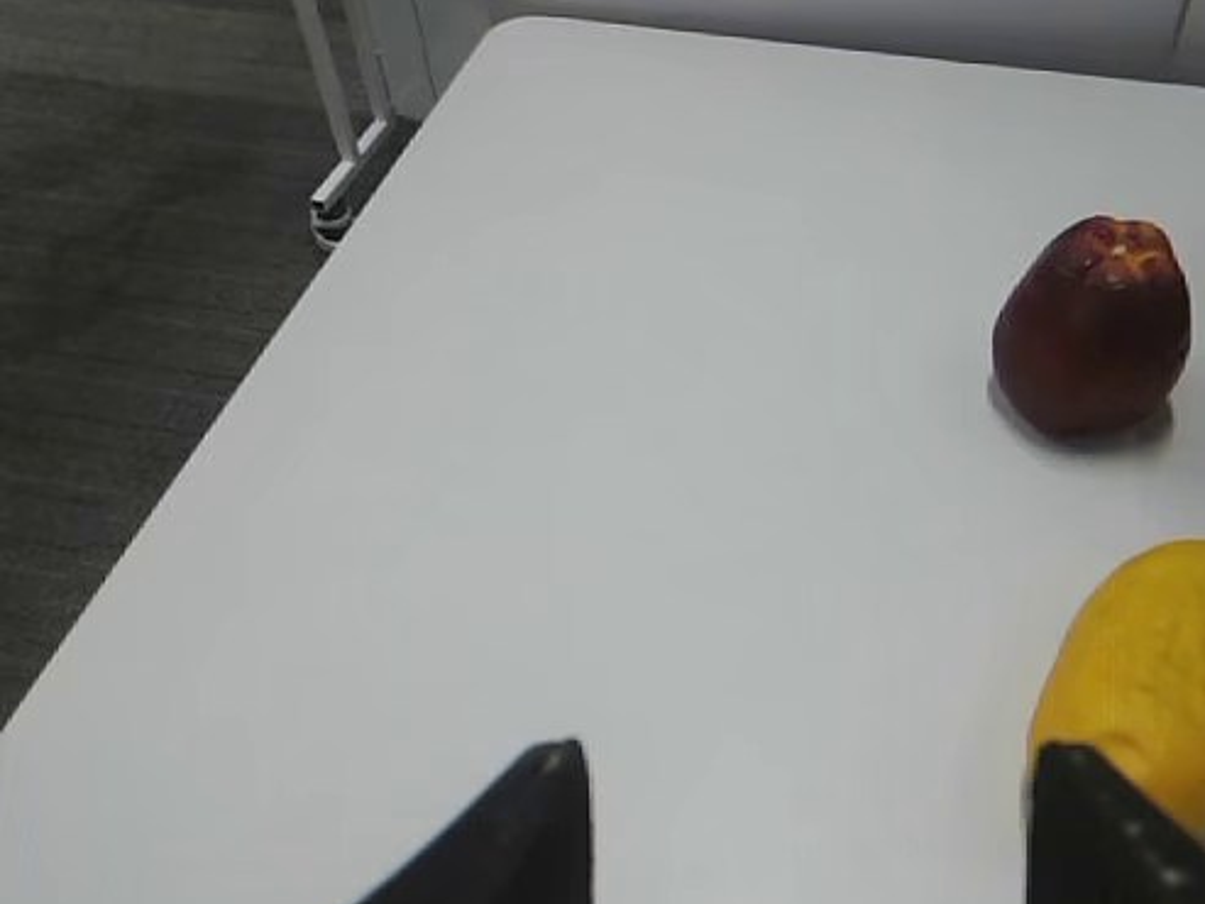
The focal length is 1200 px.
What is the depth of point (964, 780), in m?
0.365
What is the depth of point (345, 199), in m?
1.616
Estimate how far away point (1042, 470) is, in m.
0.448
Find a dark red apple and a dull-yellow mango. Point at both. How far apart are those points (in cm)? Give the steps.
Dark red apple: pixel (1093, 326), depth ~ 41.5 cm
Dull-yellow mango: pixel (1162, 673), depth ~ 33.5 cm
Difference across the image ~ 10.8 cm
Depth difference = 41.5 - 33.5 = 8.0 cm
Total distance = sqrt(difference across the image**2 + depth difference**2) = sqrt(10.8**2 + 8.0**2) = 13.4 cm
